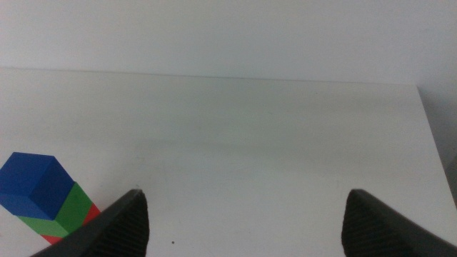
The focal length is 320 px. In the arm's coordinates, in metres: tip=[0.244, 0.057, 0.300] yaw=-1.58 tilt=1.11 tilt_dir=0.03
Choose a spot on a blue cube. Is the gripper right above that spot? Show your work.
Blue cube: at (32, 183)
Where the gripper would land: below the image
Error right in the image ≈ -0.213 m
Error up in the image ≈ 0.120 m
Image right, in the arm's axes = (cos(yaw), sin(yaw)) = (cos(-1.58), sin(-1.58)) = (-0.009, -1.000)
Image up, in the arm's axes = (-sin(yaw), cos(yaw)) = (1.000, -0.009)
Move = error right · image right + error up · image up = -0.213 · (-0.009, -1.000) + 0.120 · (1.000, -0.009) = (0.122, 0.212) m
New position = tip + move = (0.244, 0.057) + (0.122, 0.212) = (0.366, 0.269) m
Length of the move = √(0.122² + 0.212²) = 0.245 m
Lined up (within 0.02 m)? 0.245 ≥ 0.02, so no
